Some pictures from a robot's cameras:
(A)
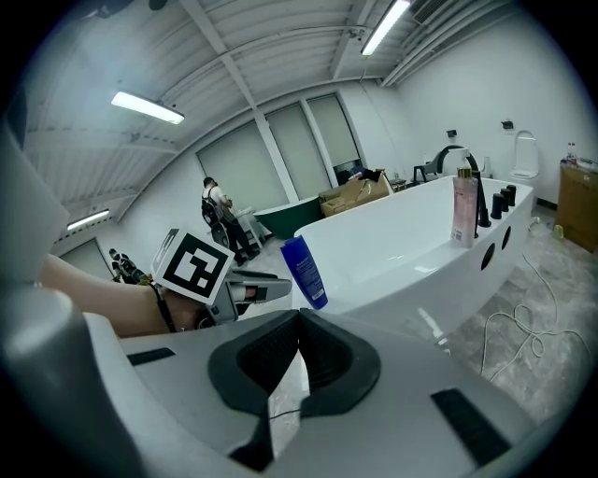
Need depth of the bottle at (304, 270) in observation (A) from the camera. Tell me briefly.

That's 27 centimeters.

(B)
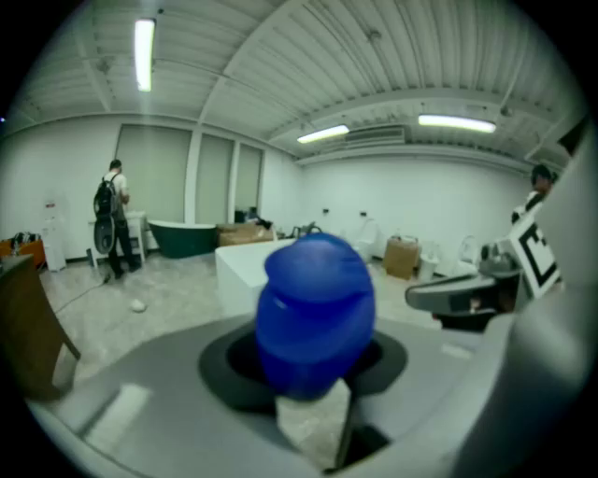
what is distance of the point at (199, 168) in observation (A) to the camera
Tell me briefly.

That's 257 centimeters.

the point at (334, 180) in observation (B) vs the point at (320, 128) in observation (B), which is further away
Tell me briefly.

That would be the point at (334, 180) in observation (B).

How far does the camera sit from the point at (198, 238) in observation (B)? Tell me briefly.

Roughly 226 centimeters.

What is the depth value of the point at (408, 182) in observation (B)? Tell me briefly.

Roughly 260 centimeters.

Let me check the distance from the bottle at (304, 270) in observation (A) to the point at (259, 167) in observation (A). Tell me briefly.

roughly 308 centimeters

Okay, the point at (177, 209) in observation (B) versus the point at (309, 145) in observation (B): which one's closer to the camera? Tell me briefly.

Should be the point at (177, 209) in observation (B).

